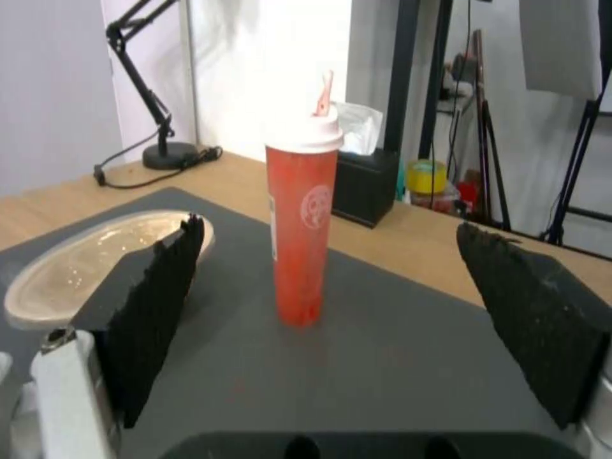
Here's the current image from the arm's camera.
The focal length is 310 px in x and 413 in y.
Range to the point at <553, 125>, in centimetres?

About 220.1 centimetres

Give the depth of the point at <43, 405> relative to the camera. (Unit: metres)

About 0.060 metres

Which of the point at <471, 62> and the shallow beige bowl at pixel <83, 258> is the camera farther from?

The point at <471, 62>

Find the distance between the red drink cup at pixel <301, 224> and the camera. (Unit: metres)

About 0.329 metres

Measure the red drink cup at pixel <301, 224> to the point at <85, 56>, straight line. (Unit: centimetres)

About 110.0 centimetres

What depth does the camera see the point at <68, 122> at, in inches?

About 40.1 inches

